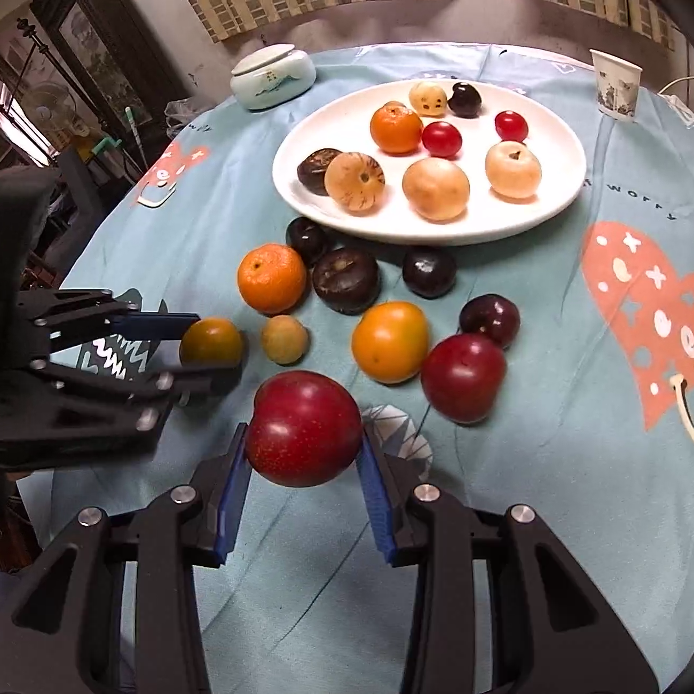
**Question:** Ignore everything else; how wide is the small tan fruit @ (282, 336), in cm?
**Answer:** 2.9 cm

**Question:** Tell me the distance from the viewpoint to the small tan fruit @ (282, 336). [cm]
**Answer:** 18.1 cm

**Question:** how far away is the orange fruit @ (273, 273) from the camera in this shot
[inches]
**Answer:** 7.6 in

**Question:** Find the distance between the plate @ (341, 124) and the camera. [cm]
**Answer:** 27.6 cm

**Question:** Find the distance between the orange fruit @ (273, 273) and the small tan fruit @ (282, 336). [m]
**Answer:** 0.040 m

